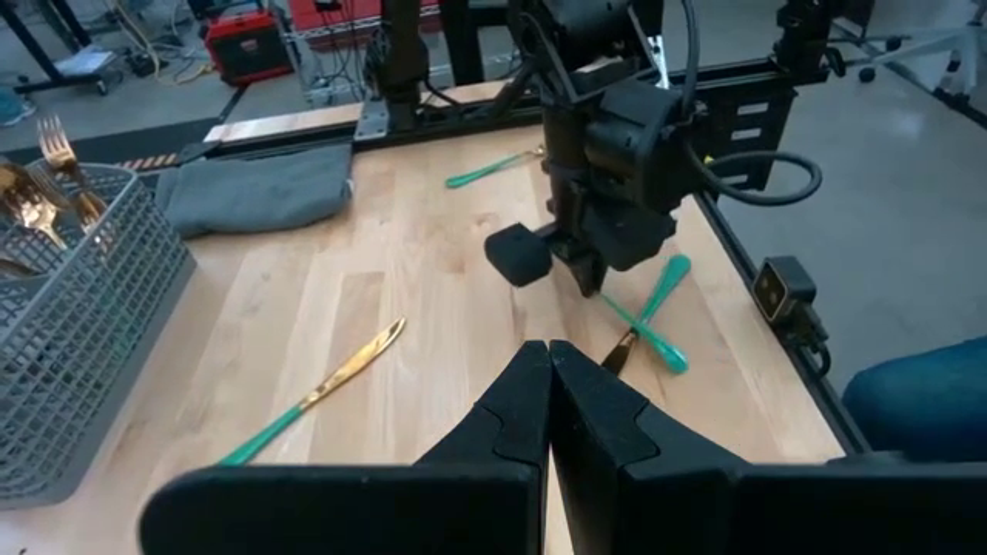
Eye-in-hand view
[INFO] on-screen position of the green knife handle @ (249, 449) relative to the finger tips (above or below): below
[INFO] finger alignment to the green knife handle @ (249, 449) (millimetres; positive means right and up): (-227, -228)
